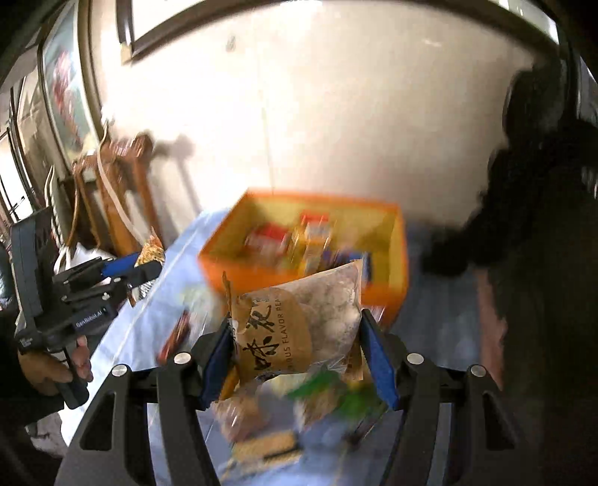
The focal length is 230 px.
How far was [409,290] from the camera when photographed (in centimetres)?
41.7

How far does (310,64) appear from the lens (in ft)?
1.006

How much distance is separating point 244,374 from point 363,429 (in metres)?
0.269

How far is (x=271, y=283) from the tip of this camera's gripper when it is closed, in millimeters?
210

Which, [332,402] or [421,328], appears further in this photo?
[421,328]

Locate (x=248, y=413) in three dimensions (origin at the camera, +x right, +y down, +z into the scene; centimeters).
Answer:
(-7.4, 22.8, 26.6)

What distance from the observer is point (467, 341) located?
1.043 feet

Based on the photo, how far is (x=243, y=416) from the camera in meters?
0.262

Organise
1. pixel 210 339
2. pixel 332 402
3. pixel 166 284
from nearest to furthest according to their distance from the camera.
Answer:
pixel 210 339, pixel 332 402, pixel 166 284

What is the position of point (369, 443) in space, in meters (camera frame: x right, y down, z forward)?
(0.097, 0.267, 0.231)

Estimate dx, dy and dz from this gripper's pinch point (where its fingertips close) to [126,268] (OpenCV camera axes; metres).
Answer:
(-0.182, -0.021, 0.060)

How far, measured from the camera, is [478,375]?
0.055 m

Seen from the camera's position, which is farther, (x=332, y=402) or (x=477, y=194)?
(x=477, y=194)

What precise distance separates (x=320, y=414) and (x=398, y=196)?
1.395ft

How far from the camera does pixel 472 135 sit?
0.287 metres

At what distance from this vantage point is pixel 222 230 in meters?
0.418

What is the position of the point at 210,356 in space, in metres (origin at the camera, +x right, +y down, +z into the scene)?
(-0.034, 0.039, 0.076)

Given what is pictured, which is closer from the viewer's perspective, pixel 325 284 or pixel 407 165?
pixel 325 284

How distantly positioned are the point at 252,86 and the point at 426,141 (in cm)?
35.4

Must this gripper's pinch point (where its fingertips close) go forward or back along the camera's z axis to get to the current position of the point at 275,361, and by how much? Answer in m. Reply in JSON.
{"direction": "back", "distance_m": 0.035}

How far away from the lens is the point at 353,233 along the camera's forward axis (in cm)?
49.0

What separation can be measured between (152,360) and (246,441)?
0.748ft

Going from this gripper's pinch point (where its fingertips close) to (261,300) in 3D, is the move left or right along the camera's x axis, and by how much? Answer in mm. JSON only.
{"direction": "left", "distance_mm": 19}

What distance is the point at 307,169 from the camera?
1.547 ft

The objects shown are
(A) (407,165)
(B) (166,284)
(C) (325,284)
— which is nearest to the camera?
(C) (325,284)

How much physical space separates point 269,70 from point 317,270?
401mm

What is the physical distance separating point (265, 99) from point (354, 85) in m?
0.178
